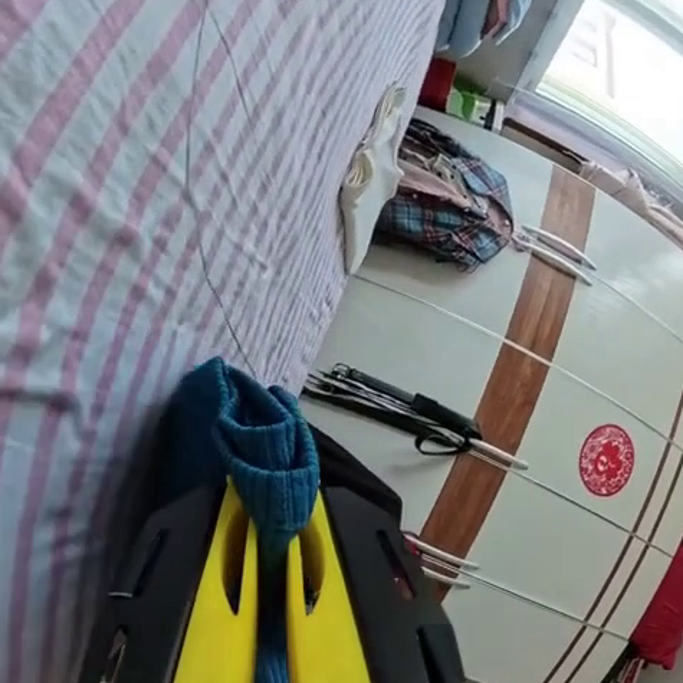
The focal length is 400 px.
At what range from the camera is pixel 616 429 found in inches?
73.67

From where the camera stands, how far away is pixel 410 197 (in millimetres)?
1763

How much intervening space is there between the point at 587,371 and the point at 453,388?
0.750 meters

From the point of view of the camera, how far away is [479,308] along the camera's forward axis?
1.948 m

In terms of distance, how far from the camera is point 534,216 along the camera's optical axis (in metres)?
2.060

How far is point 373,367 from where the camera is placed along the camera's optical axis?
187.5 centimetres

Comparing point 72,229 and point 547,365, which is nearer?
point 72,229

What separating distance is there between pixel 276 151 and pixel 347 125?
0.937 feet

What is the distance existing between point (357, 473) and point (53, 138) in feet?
5.399

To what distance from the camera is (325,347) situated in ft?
6.204

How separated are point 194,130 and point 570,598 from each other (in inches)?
96.03

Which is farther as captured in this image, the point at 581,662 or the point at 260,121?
the point at 581,662

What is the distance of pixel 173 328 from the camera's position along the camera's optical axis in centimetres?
28.8

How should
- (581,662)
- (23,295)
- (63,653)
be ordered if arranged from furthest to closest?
(581,662) → (63,653) → (23,295)

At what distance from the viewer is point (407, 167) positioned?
1752mm

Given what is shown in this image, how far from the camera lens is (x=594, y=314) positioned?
6.509 feet

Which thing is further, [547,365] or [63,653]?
[547,365]

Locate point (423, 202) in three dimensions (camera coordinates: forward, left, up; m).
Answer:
(1.763, -0.361, 0.611)

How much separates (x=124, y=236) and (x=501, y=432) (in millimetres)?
1915

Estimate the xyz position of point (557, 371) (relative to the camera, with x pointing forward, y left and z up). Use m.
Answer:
(1.912, -1.072, -0.086)

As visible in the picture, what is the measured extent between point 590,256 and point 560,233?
20.2 centimetres

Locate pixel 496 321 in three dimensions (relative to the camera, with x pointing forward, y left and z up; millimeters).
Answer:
(1940, -744, 126)

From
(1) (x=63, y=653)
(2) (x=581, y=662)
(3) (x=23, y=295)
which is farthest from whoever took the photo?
(2) (x=581, y=662)
